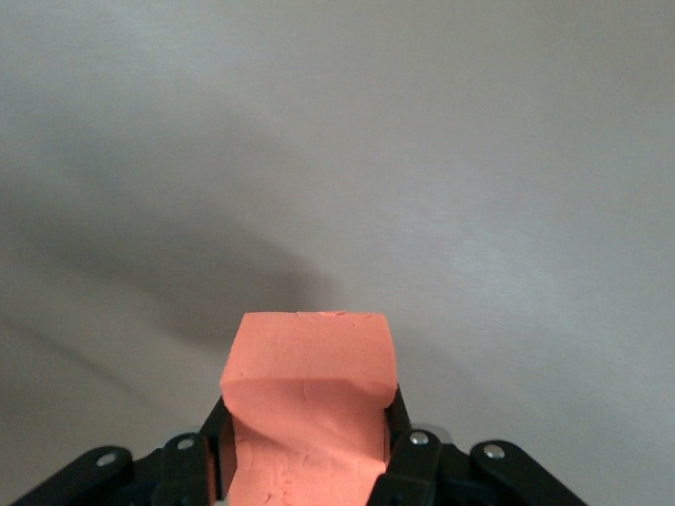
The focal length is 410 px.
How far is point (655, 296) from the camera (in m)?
0.255
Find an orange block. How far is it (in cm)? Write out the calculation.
Location: (308, 384)
Edges: (228, 409), (384, 409)
Span in pixels = 384 - 228 = 156 px
True span: about 5.2 cm
Depth = focal length * true span / span in pixels = 410 * 5.2 / 156 = 13.7 cm
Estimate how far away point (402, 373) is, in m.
0.257
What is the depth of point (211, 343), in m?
0.248
